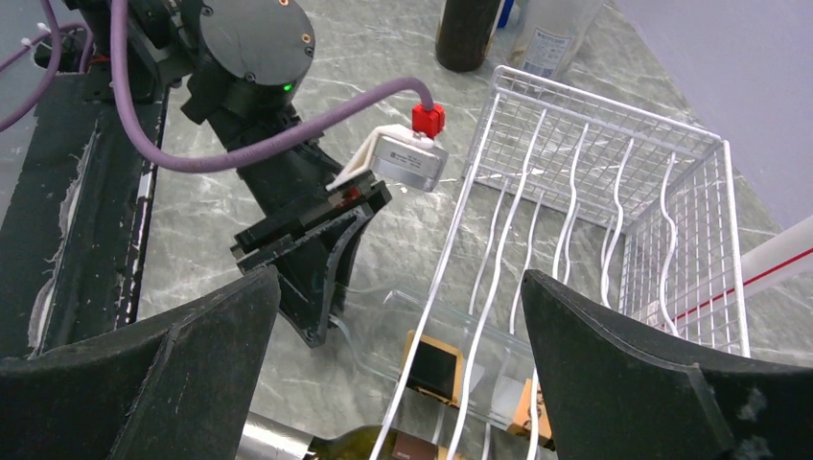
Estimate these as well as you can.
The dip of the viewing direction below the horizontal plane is 58°.
